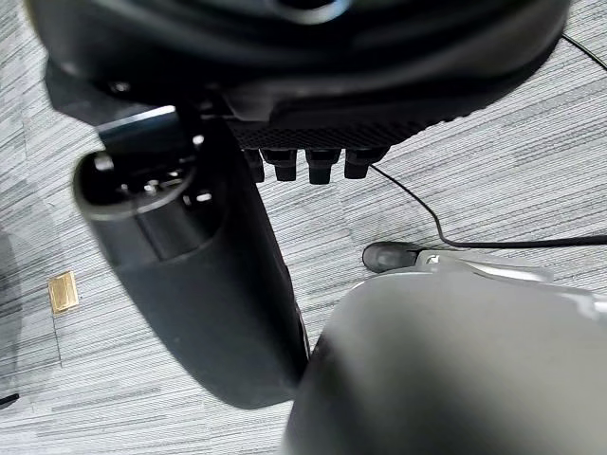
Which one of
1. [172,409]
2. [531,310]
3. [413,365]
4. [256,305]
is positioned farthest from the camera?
[172,409]

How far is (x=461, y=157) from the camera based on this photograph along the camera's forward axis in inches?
23.19

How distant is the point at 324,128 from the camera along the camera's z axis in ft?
0.251

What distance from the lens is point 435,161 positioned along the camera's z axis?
603 mm

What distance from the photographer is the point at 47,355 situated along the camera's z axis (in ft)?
3.095

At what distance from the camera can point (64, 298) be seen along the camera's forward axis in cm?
93.7

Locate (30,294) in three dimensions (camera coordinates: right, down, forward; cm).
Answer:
(-94.9, 20.1, 98.7)

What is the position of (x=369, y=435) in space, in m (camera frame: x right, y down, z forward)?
(0.020, 0.061, 0.087)

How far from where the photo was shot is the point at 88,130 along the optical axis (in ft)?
3.092

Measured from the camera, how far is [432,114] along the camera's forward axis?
0.232 ft

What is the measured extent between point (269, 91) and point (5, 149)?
5.116 ft

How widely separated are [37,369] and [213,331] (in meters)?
1.316

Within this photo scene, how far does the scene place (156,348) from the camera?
2.654ft

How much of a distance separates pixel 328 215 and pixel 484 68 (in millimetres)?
625

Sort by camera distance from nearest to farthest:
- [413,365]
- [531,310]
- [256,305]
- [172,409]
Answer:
[256,305] → [413,365] → [531,310] → [172,409]

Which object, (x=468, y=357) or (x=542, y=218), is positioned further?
(x=542, y=218)

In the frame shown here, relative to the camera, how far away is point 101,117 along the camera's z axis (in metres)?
0.058

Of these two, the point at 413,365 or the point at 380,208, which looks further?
the point at 380,208

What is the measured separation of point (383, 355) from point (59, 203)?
1.225m

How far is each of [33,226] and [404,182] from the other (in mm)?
1236

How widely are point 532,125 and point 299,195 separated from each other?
1.629 ft

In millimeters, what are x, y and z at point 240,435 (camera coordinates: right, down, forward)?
(-157, 500, 717)

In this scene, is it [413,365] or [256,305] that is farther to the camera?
[413,365]
